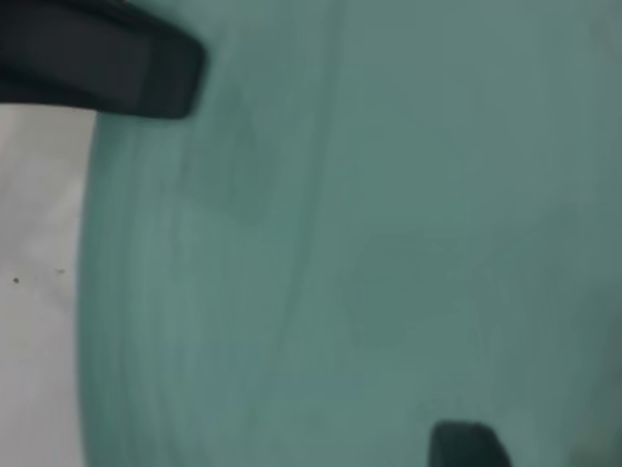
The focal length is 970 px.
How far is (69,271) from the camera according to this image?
0.451 metres

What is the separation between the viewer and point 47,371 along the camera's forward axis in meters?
0.440

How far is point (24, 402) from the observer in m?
0.443

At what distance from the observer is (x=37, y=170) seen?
19.21 inches

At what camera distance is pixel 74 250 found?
17.81 inches

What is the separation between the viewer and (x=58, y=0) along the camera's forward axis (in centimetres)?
26.4

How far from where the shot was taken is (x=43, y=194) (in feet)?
1.573

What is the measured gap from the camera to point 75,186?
465mm
